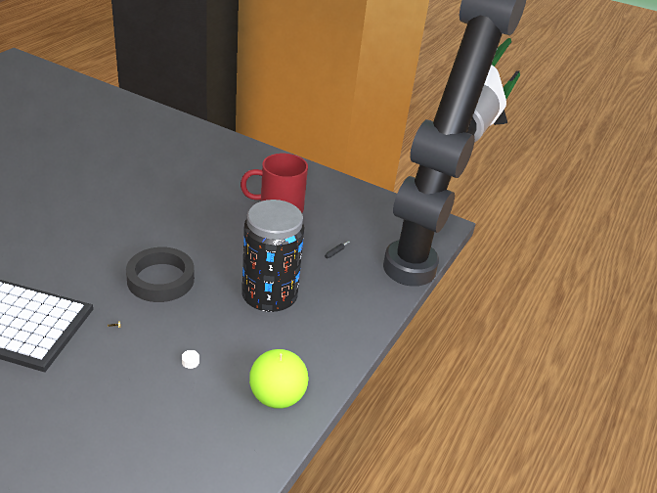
[request] If I'm looking through this camera, how far away is the jar near (272,255) in centimeters?
[reply] About 100.6 cm
[request] So how far away from us is point (247,88) in this picture in centimeters?
[reply] About 227.6 cm
[request] How far is point (247,88) to the cap near (190,359) in centimeters?
[reply] About 145.8 cm
[request] Distance, the mug near (281,184) to the jar near (272,255) in centimeters?
[reply] About 24.5 cm
[request] Distance of point (280,136) relative to point (414,326) in centimeters?
[reply] About 73.5 cm
[request] Camera-to-cap near (190,359) range in centimeters?
[reply] About 97.6 cm
[request] I need the actual distance from point (553,259) to point (415,251), not the on-screen one. [centimeters]
[reply] About 159.9 cm
[request] Which of point (36,292) and the mug near (281,184) is at the greater distance from the camera?
[reply] The mug near (281,184)
